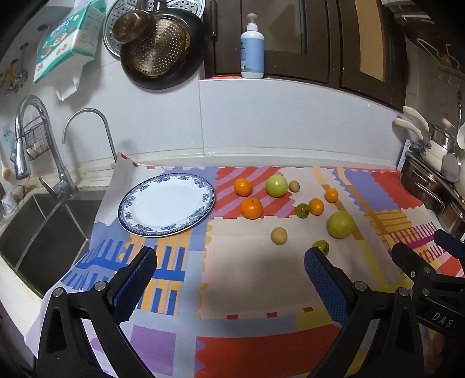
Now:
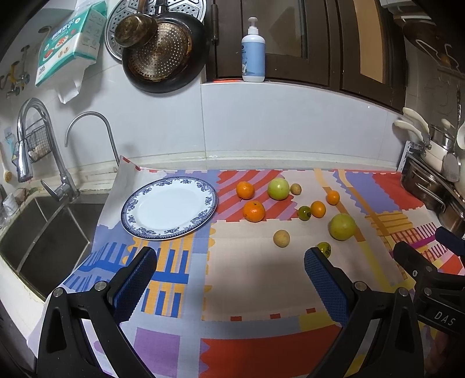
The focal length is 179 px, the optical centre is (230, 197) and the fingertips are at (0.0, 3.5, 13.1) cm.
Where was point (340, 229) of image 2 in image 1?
[339, 227]
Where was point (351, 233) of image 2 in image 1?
[349, 231]
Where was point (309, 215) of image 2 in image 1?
[307, 212]
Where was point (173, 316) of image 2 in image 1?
[169, 314]
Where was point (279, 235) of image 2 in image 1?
[277, 232]
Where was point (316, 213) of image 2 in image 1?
[314, 210]
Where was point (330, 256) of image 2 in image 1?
[328, 254]
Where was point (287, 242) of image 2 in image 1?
[285, 239]
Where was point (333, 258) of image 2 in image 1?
[332, 257]
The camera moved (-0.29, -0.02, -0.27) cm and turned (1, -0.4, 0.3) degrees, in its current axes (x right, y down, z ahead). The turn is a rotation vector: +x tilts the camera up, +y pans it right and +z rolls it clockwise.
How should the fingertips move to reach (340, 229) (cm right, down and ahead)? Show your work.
Match in image 1: (339, 227)
Lens distortion: too large to triangulate
Depth by eye ≈ 26.5 cm
Right of the camera ≈ 19.2 cm
Down from the camera ≈ 5.4 cm
Offset = (right, down, depth) - fingertips = (19.2, 5.4, 26.5) - (0.0, 3.5, 13.1) = (19.2, 1.9, 13.4) cm
Would closing now pinch that exact spot? no
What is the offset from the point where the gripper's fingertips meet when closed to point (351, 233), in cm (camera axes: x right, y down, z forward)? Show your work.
Match in image 1: (349, 231)
Lens distortion: too large to triangulate
Depth by eye ≈ 26.1 cm
Right of the camera ≈ 21.6 cm
Down from the camera ≈ 6.2 cm
Offset = (right, down, depth) - fingertips = (21.6, 6.2, 26.1) - (0.0, 3.5, 13.1) = (21.6, 2.7, 13.0) cm
Would closing now pinch that exact spot? no
